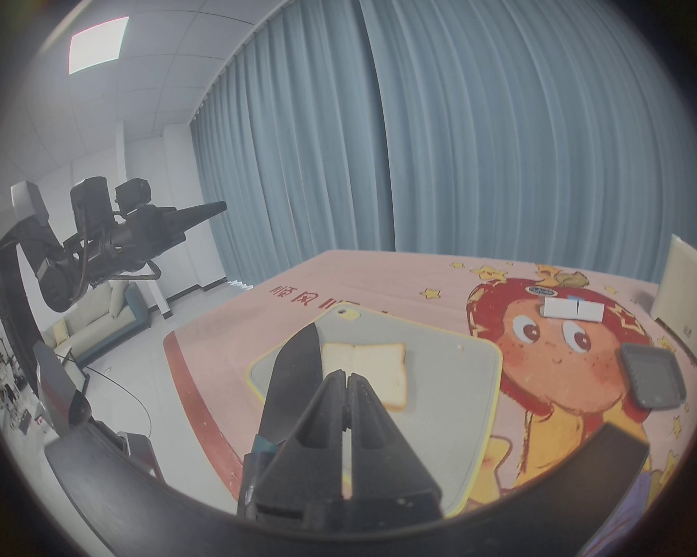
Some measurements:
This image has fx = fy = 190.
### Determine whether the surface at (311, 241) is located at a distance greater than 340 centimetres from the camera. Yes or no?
No

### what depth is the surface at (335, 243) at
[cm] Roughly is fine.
137 centimetres

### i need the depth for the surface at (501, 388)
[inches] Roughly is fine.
5 inches

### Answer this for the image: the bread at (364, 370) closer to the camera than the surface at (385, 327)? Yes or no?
Yes

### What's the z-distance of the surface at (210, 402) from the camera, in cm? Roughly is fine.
17 centimetres

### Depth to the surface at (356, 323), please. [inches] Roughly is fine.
11 inches

